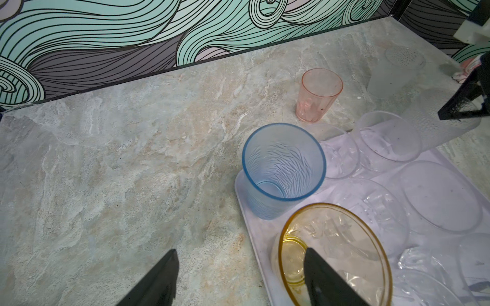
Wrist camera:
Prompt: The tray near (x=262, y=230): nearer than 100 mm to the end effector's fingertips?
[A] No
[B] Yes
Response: [A]

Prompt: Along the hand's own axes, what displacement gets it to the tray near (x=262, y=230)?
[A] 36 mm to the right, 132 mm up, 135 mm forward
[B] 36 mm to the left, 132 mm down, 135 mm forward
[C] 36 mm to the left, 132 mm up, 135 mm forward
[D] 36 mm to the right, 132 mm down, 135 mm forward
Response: [D]

